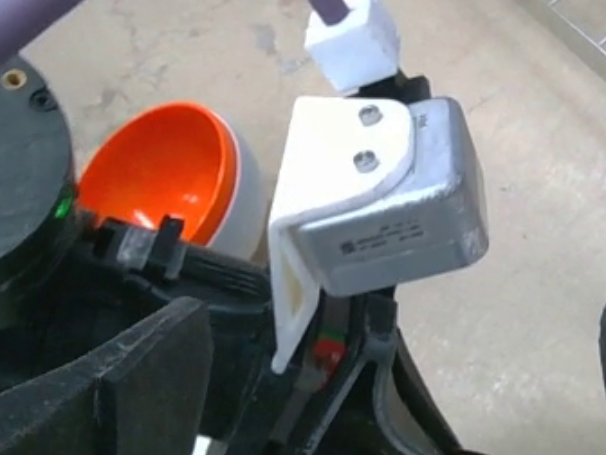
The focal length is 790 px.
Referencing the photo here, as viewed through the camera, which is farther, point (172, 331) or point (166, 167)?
point (166, 167)

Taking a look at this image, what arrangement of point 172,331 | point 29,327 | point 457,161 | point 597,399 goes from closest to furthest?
point 172,331, point 457,161, point 29,327, point 597,399

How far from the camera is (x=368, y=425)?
0.754ft

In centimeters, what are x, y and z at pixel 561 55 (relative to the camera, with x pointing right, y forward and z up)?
(14.2, 41.3, 9.4)

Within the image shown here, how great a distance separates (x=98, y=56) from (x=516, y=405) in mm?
449

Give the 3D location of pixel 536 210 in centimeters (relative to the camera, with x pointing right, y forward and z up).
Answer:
(11.7, 38.0, 0.9)

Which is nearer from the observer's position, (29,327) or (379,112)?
(379,112)

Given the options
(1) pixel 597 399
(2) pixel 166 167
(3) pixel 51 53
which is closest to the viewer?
(1) pixel 597 399

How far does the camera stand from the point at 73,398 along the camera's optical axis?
3.89 inches

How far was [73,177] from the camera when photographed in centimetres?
16.6

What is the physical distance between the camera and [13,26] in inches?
4.83

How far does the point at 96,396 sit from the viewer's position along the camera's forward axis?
10.1 centimetres

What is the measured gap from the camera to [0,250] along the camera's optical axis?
15.3cm

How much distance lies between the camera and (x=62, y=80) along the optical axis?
25.86 inches

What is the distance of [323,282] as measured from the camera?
18.9cm

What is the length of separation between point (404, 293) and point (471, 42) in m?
0.16

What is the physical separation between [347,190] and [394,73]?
36 millimetres

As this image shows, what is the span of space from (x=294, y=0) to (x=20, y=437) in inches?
19.62

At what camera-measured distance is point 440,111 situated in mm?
177

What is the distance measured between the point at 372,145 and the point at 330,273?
32mm

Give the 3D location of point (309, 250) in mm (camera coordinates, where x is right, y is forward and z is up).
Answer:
(2, 181, -5)

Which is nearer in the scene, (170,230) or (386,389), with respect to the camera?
(386,389)

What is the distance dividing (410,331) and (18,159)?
0.26 m
